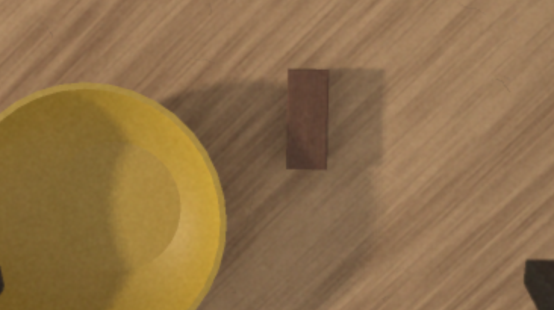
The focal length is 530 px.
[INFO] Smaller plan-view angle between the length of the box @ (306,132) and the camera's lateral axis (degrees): 89
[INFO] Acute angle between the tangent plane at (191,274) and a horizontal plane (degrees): 54
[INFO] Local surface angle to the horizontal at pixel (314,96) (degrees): 0
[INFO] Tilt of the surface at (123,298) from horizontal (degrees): 42
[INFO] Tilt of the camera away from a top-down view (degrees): 8
